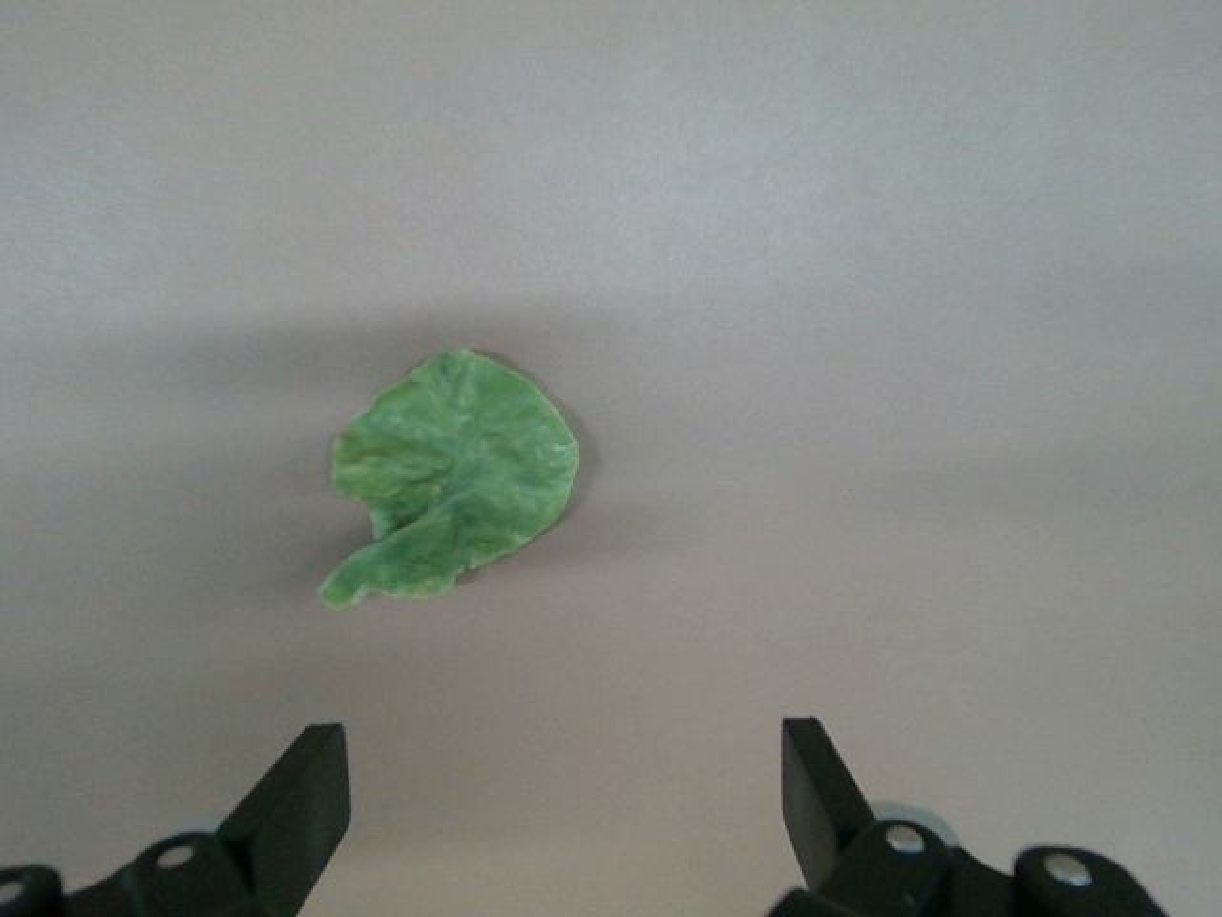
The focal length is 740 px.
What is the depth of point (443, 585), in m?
0.38
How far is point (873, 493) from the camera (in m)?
0.38
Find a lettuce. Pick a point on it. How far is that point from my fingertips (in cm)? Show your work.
Where the fingertips would meet: at (566, 730), depth: about 16.4 cm
Lettuce: at (457, 474), depth: about 36.7 cm
Ahead = object depth - fingertip depth = 36.7 - 16.4 = 20.3 cm
Right of the fingertips: about -6.8 cm
Down from the fingertips: about -5.3 cm
Straight-line distance = sqrt(ahead^2 + right^2 + down^2) = sqrt(20.3^2 + (-6.8)^2 + (-5.3)^2) = 22.1 cm
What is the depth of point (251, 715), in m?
0.40
